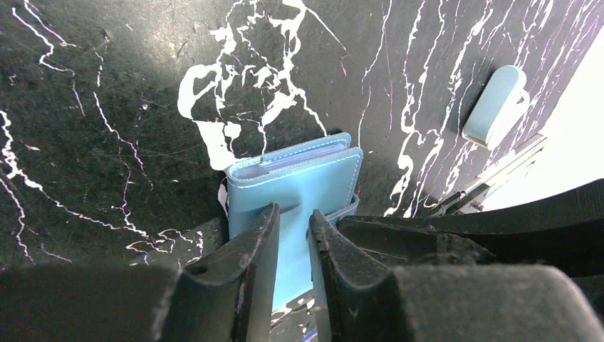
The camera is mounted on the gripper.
### Do you think the spot at pixel 421,204 or the spot at pixel 379,179 is closer to the camera?
spot at pixel 379,179

### Please report the distance between the lens and the spot at pixel 567,244. (Unit: millimeters) Number only.
122

### camera distance: the spot at pixel 23,129 less than the spot at pixel 175,193? Answer yes or no.
Yes

### Estimate the true distance between the spot at pixel 175,193 and the spot at pixel 499,271. (Unit: millimeters) Number only.
119

### distance from camera to the spot at pixel 113,40 in millimeters? Number only.
88

